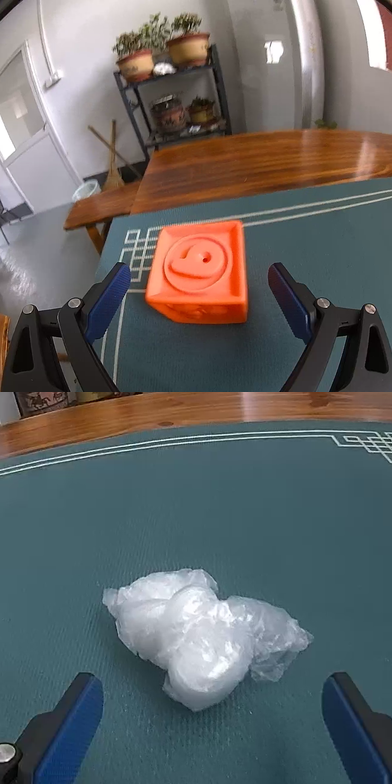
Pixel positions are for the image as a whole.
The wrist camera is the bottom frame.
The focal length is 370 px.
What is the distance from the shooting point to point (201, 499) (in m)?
0.267

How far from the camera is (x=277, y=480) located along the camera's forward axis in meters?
0.277

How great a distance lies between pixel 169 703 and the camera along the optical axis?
15.8 cm

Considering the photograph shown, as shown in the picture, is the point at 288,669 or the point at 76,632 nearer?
the point at 288,669

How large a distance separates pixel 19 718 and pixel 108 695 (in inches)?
1.87

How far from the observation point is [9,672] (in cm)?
17.7

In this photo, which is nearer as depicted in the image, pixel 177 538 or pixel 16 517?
pixel 177 538

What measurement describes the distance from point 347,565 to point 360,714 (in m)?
0.135

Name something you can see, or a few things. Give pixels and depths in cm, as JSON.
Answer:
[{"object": "wooden table", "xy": [279, 403], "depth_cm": 41.7}, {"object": "green mat", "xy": [279, 507], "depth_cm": 25.0}, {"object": "crumpled plastic bag", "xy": [201, 630], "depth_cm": 14.0}]

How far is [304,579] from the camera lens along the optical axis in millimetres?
200

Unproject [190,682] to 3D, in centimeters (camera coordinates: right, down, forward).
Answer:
(-0.2, 3.4, 13.2)

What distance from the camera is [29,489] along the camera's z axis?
1.050 ft

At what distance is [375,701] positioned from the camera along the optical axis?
0.144 m

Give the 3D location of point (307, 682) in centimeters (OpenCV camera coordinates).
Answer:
(5.0, 4.3, 15.6)

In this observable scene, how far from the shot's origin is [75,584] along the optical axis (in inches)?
8.61

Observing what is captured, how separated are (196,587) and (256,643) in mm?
33

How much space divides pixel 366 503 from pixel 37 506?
269mm

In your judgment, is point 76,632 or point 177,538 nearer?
point 76,632
